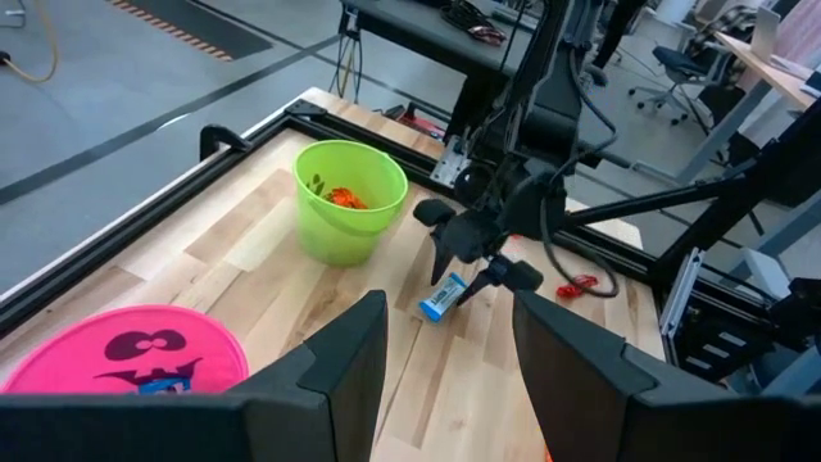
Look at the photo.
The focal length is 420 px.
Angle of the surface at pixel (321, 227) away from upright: 9 degrees
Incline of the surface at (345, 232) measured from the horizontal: 82 degrees
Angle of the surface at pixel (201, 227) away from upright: 90 degrees
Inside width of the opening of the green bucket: 14.1 cm
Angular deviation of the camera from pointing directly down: 49 degrees
